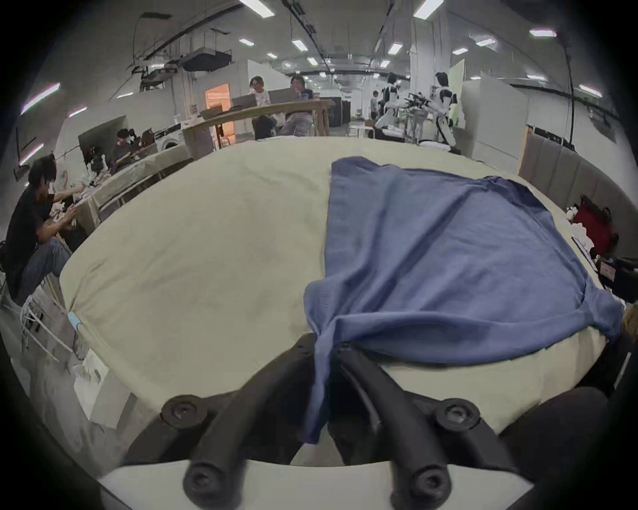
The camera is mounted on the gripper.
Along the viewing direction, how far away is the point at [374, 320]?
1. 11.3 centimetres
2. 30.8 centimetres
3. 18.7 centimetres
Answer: 1
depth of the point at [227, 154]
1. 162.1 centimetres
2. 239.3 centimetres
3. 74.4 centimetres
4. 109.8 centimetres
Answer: 3
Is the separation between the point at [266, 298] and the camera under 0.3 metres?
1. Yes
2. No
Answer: 1
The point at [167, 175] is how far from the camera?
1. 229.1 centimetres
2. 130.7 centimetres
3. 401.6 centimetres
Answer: 2
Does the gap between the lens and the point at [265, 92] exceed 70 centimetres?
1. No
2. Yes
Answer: 2
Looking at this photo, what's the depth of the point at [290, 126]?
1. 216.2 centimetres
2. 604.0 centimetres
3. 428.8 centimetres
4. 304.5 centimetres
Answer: 1
